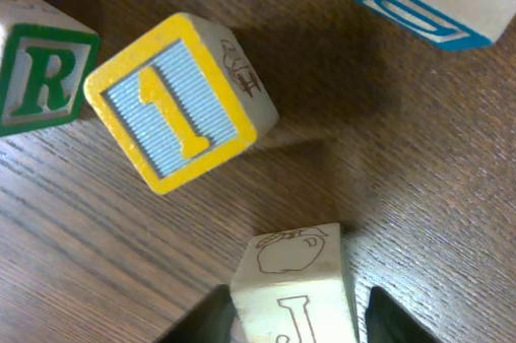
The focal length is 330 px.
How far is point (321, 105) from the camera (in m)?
0.098
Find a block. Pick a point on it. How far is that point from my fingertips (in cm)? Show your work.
Where the fingertips would meet: at (297, 302), depth ≈ 9.5 cm
Block: at (177, 95), depth ≈ 7.0 cm
Ahead = object depth - fingertip depth = 7.0 - 9.5 = -2.5 cm
Right of the fingertips ≈ -2.6 cm
Down from the fingertips ≈ -5.3 cm
Distance = √(ahead² + right² + down²) = √((-2.5)² + (-2.6)² + (-5.3)²) = 6.4 cm
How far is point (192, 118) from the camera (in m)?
0.072
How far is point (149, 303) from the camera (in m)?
0.129
